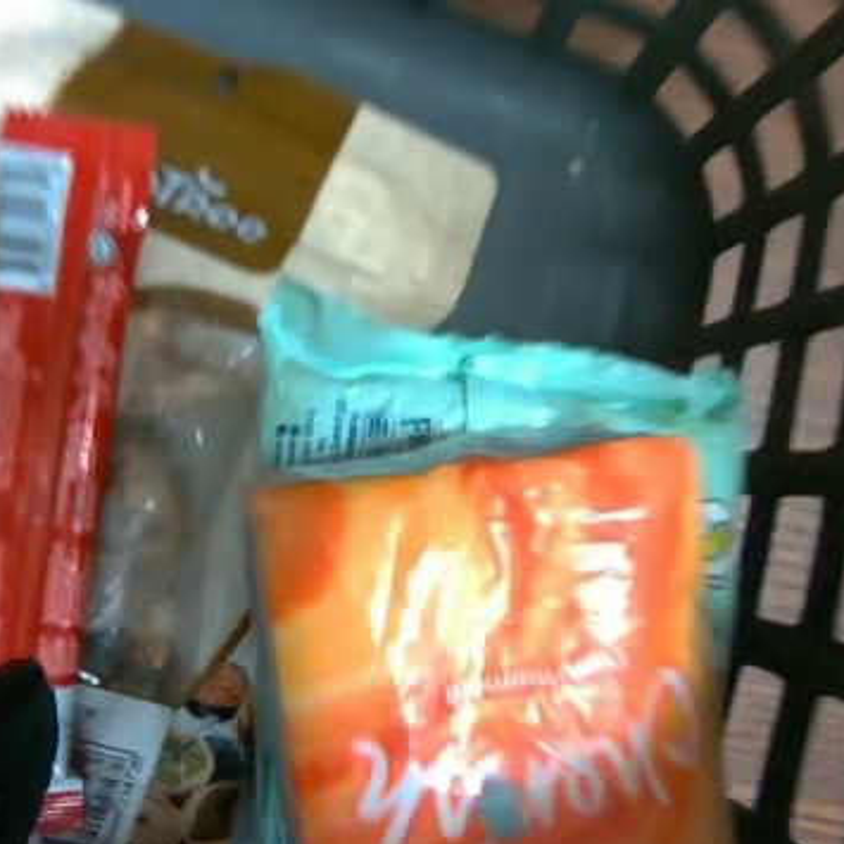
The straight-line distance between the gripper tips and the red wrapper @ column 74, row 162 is 14.8 cm.
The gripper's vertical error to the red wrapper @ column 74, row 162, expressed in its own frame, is 5.0 cm up.
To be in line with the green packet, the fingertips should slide 0.8 cm left.
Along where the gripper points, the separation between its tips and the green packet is 2.5 cm.
